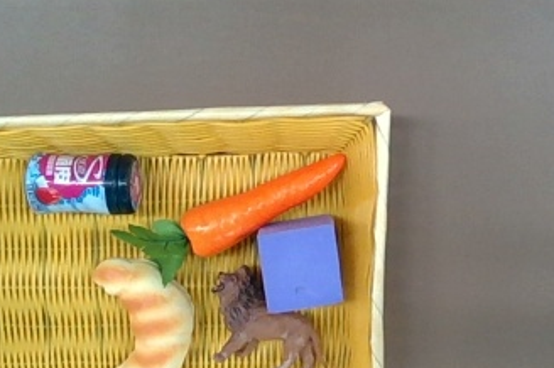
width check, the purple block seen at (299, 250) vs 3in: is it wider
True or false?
False.

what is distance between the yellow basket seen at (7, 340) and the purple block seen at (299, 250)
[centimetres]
Around 28.0cm.

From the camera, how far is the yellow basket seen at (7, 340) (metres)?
Around 0.566m.

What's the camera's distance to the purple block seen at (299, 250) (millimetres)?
Around 497mm.

